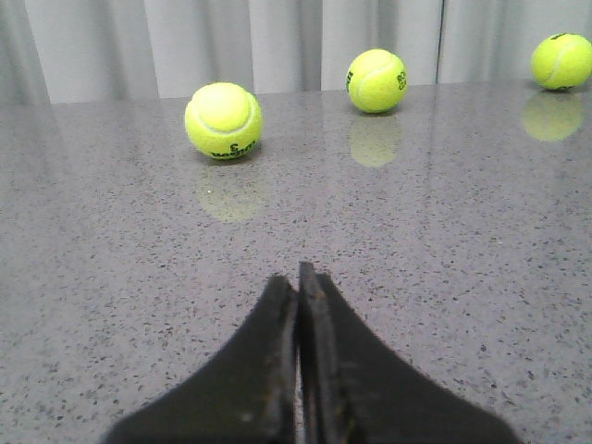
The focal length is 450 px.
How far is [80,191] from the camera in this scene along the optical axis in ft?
1.270

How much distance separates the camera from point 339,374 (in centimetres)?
7.0

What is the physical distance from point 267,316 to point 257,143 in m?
0.382

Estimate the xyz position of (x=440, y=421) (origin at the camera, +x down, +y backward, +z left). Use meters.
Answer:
(0.028, -0.058, -0.018)

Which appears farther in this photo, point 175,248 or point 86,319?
point 175,248

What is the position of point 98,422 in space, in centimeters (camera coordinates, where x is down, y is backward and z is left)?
(8.7, -18.1, 7.9)

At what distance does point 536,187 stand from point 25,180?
1.415 feet

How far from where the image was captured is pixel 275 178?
384mm

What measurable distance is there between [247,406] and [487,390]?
0.504 ft

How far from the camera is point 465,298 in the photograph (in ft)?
0.757

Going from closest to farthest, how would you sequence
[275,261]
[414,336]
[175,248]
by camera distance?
[414,336], [275,261], [175,248]

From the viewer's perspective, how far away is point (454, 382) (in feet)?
0.609

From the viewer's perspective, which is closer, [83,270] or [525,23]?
[83,270]

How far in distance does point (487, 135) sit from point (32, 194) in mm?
414

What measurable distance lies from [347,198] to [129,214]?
0.163 metres

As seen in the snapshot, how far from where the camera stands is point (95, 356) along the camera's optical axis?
213 mm

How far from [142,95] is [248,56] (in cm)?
16.9

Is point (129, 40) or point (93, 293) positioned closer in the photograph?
point (93, 293)

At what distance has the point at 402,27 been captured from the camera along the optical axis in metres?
0.618

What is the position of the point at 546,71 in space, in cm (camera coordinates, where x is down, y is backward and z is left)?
(-15.5, -54.6, -29.8)

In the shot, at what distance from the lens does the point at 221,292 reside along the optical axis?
0.249 metres

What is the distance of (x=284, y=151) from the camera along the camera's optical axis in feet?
1.440

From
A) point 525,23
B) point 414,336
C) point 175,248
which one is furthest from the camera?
point 525,23
